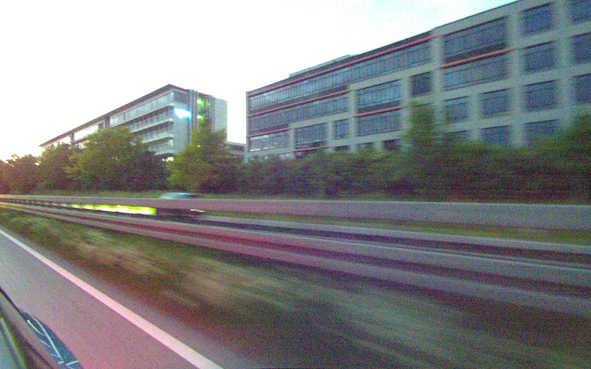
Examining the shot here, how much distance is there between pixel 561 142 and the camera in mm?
19033

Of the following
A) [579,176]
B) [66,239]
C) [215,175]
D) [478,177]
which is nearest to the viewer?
[66,239]

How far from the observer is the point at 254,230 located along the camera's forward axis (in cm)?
1156

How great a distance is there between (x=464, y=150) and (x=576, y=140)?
24.5 feet

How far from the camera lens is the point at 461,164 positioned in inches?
913

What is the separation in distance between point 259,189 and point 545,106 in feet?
93.5

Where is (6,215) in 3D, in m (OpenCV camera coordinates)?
(-13.17, 1.43, 14.25)

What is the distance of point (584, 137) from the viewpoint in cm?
1651

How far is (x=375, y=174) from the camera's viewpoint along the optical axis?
27.4 metres

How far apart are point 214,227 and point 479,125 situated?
94.8ft

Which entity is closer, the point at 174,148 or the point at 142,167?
the point at 142,167

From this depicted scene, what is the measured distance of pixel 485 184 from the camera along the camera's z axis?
21100mm

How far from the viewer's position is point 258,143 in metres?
50.8

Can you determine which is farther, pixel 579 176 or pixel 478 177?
pixel 478 177

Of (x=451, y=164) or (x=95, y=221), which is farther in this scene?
(x=451, y=164)

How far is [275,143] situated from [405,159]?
25633 millimetres

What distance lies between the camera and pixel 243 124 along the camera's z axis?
5276cm

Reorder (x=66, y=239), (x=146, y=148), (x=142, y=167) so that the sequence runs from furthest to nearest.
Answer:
(x=146, y=148)
(x=142, y=167)
(x=66, y=239)

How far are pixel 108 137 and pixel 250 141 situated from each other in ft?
88.6

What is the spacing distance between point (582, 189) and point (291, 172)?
22724mm

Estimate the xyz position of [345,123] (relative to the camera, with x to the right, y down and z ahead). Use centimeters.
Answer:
(744, -798, 4211)

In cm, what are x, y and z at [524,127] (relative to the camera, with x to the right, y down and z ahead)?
(2119, -497, 2791)

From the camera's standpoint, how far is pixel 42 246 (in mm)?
8014
